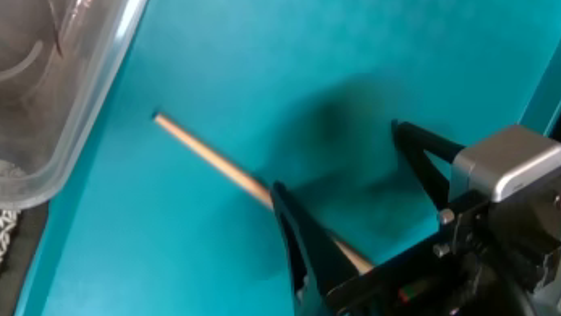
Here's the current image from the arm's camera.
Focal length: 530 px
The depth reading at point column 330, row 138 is 0.332 m.
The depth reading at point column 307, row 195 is 0.339 m.
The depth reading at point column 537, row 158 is 0.214 m.
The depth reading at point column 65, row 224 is 0.283 m.
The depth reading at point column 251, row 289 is 0.345 m.
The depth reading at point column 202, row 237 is 0.320 m.
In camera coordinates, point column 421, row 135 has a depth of 0.327 m.
